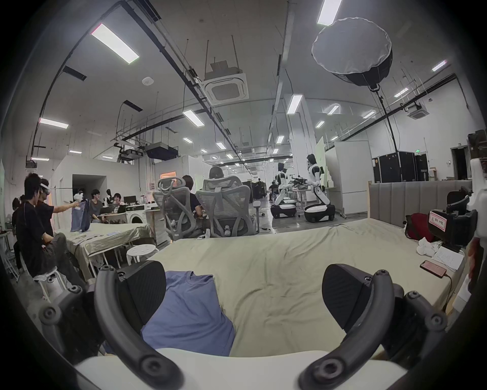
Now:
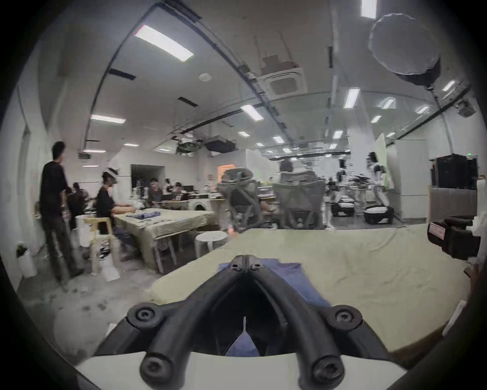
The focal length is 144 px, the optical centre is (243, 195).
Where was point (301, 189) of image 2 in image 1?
[224, 196]
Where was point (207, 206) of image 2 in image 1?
[143, 217]
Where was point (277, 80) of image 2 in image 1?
[219, 86]
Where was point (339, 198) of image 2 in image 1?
[280, 201]
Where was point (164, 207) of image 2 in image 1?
[103, 221]
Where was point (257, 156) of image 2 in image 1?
[199, 162]
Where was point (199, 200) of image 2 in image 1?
[136, 212]
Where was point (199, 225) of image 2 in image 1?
[132, 239]
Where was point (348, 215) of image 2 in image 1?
[289, 216]
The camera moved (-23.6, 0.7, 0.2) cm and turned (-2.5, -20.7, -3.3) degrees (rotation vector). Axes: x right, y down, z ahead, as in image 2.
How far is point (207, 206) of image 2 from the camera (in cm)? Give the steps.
Match in image 1: (143, 217)
Lens distortion: too large to triangulate
Depth by eye ≈ 273.6 cm
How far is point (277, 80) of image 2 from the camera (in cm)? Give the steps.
Match in image 1: (219, 86)
Lens distortion: too large to triangulate
Depth by eye ≈ 248.7 cm
